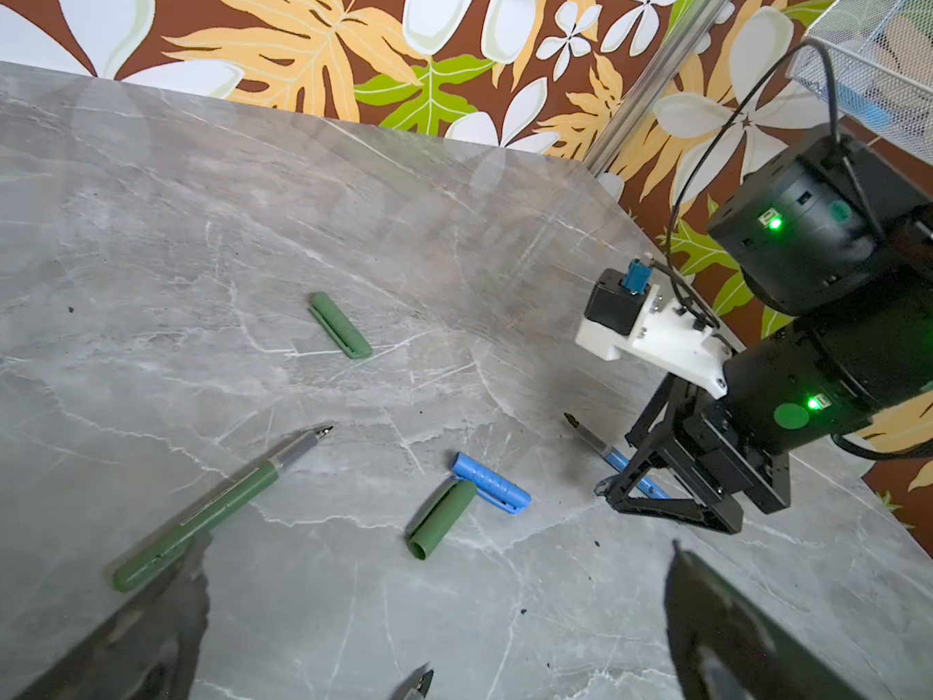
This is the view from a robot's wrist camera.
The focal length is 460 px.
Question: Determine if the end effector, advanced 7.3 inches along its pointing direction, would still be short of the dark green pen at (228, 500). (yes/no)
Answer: no

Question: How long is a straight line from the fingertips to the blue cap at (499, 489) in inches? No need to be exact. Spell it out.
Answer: nine inches

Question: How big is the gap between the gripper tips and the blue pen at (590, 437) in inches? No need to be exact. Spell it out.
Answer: thirteen inches

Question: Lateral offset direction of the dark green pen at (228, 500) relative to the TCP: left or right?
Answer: left

